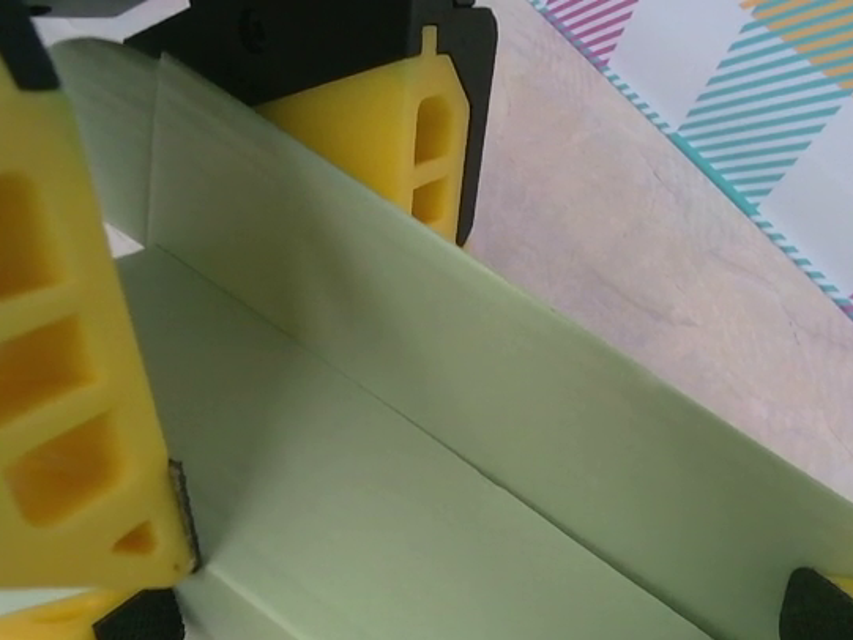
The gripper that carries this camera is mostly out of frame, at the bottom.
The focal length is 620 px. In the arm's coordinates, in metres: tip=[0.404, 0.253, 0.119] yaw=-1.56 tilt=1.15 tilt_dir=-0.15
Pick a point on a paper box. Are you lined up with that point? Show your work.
Paper box: pixel (453, 519)
Going straight down, the gripper lands at: (485, 614)
Error right in the image: about -0.006 m
Error up in the image: about 0.013 m
Image right, in the arm's axes = (cos(yaw), sin(yaw)) = (cos(-1.56), sin(-1.56)) = (0.011, -1.000)
Image up, in the arm's axes = (-sin(yaw), cos(yaw)) = (1.000, 0.011)
Move = error right * image right + error up * image up = -0.006 * (0.011, -1.000) + 0.013 * (1.000, 0.011) = (0.013, 0.006) m
Goal = tip + move = (0.404, 0.253) + (0.013, 0.006) = (0.417, 0.259) m
Length of the move = sqrt(0.013^2 + 0.006^2) = 0.014 m
Lined up (within 0.02 m)? 0.014 < 0.02, so yes
